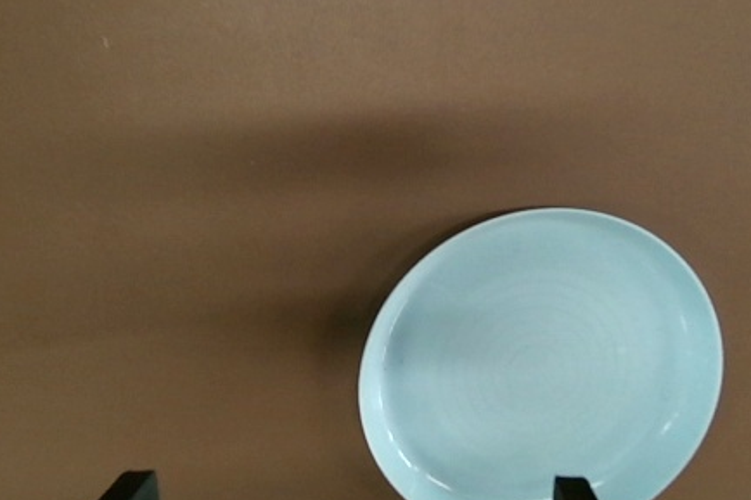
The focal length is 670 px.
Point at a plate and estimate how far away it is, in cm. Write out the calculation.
Location: (547, 345)
Endpoints: (364, 427), (717, 321)
Size in pixels = sqrt((717 - 364)^2 + (427 - 321)^2) = 369 px
True size: about 18.4 cm
Distance = focal length * true size / size in pixels = 670 * 18.4 / 369 = 33.4 cm
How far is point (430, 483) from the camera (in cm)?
35.8
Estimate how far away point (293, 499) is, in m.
0.362
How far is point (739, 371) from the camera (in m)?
0.359
